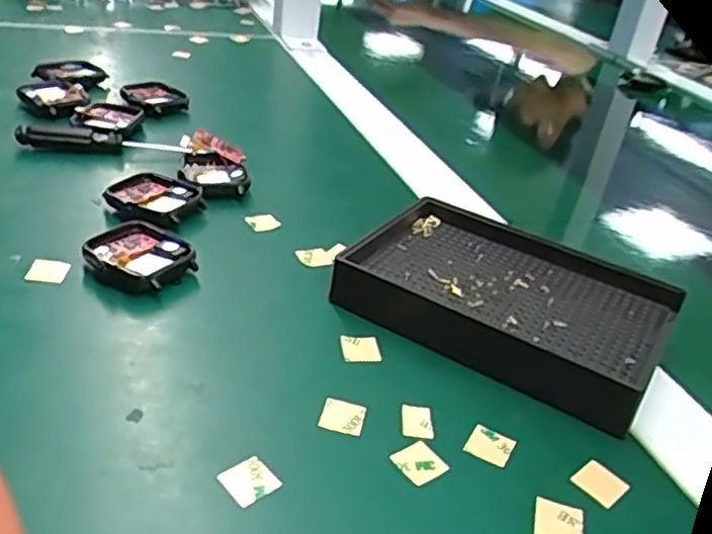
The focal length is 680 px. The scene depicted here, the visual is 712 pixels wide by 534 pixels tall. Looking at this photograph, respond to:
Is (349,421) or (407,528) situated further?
(349,421)

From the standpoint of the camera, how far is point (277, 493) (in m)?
0.219

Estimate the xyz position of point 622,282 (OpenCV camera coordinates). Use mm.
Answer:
(127, 7, 324)

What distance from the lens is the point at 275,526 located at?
0.688 feet

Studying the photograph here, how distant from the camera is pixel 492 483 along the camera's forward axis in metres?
0.232

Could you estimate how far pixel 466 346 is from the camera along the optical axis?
280 millimetres

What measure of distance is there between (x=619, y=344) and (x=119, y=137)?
0.308m

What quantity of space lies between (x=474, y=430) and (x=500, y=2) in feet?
3.360

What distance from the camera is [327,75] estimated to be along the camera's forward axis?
0.675 metres

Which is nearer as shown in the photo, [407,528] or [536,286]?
[407,528]

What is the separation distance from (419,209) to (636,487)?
0.563ft

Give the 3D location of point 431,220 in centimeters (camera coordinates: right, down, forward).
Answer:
(3.9, -2.4, 35.7)

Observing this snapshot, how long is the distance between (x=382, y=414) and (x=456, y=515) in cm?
4.9

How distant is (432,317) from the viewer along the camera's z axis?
0.934ft

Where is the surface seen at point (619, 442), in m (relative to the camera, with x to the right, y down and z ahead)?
(0.099, 0.066, 0.255)

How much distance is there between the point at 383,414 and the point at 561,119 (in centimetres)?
150.6

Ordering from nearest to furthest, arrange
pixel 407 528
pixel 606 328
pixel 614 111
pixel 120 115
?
1. pixel 407 528
2. pixel 606 328
3. pixel 120 115
4. pixel 614 111

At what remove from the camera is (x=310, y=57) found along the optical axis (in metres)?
0.672

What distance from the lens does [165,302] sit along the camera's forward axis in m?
0.299

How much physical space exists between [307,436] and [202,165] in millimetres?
214

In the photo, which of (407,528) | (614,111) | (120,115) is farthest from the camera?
(614,111)

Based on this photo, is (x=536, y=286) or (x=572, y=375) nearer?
(x=572, y=375)

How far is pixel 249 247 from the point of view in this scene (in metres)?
0.354
